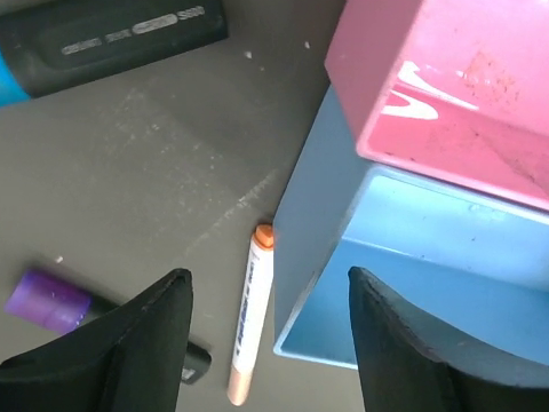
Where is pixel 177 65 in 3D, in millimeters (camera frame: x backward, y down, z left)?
(-164, -51, 35)

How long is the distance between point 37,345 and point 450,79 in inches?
9.51

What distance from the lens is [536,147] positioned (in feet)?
0.531

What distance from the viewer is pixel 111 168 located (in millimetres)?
185

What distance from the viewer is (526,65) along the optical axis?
0.549ft

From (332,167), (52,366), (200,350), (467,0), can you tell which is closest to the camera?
(52,366)

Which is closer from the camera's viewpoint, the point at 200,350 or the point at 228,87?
the point at 228,87

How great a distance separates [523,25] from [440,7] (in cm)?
3.1

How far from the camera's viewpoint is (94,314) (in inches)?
8.33

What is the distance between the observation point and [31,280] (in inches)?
7.94

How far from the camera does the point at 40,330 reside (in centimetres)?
23.2

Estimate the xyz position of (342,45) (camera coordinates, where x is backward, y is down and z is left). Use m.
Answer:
(-0.143, -0.051, -0.021)

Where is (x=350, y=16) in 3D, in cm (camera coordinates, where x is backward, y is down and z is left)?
(-14.3, -6.0, -2.4)

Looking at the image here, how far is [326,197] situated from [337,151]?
1.4 centimetres

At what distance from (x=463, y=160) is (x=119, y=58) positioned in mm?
112

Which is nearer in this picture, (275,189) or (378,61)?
(378,61)

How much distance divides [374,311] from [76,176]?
0.138m

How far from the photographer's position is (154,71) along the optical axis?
0.164 meters

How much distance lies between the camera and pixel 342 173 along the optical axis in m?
0.122

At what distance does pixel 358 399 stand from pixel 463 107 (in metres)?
0.192

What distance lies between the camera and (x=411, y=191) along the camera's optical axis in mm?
192

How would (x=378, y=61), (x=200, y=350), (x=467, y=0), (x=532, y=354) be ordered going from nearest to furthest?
(x=378, y=61), (x=467, y=0), (x=532, y=354), (x=200, y=350)

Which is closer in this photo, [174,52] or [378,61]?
[378,61]
